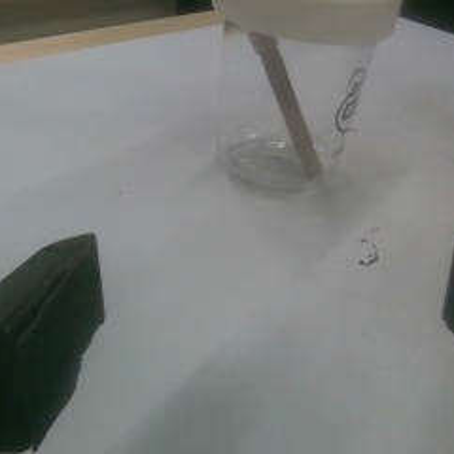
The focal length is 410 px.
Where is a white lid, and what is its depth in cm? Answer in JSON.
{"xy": [316, 21], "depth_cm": 15.5}
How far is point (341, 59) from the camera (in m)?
0.17
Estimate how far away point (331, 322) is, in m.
0.17
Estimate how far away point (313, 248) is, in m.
0.20
